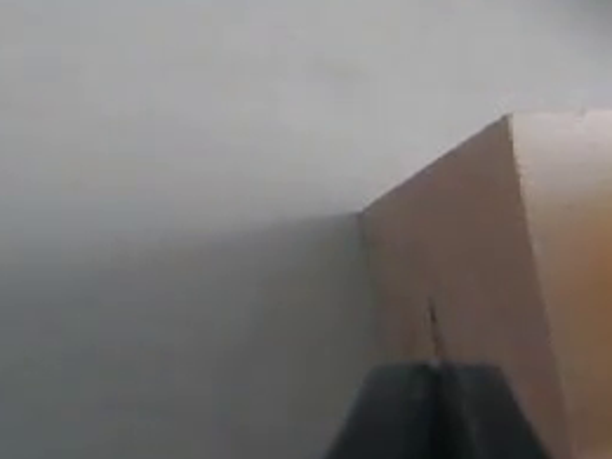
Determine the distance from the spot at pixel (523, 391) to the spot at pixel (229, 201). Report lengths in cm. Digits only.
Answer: 9.4
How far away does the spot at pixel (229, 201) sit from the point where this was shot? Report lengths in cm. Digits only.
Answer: 29.0
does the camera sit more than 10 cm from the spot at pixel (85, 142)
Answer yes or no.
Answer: Yes
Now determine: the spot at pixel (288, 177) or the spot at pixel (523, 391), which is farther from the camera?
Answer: spot at pixel (288, 177)
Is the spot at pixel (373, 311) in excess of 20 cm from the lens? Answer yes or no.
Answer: Yes
